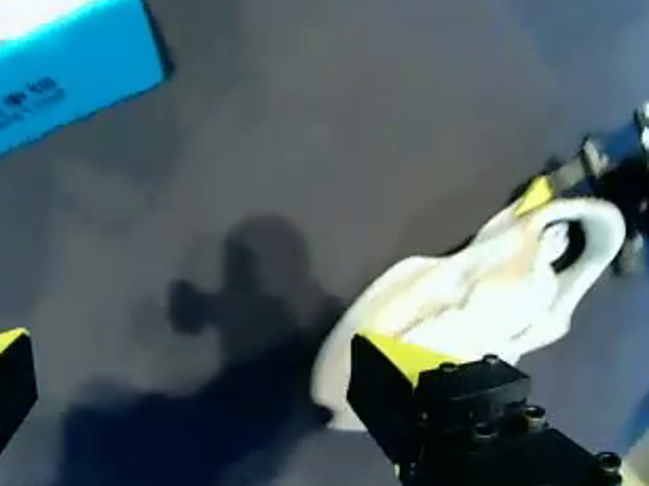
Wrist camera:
Measured from the camera, the farther of the spot at pixel column 470, row 322 and the spot at pixel column 269, row 36 is the spot at pixel column 269, row 36.
The vector from the sneaker at pixel column 474, row 284 to the spot at pixel column 263, row 353 has a length of 7.0 in.
From the lens, the sneaker at pixel column 474, row 284 is about 12.3 in away.
From the lens, the spot at pixel column 24, row 155 is about 12.8 in away.
As for the spot at pixel column 87, row 334 and the spot at pixel column 337, row 62, the farther away is the spot at pixel column 337, row 62.
Between the spot at pixel column 337, row 62 and the spot at pixel column 470, row 322, the distance is 10.0 in.
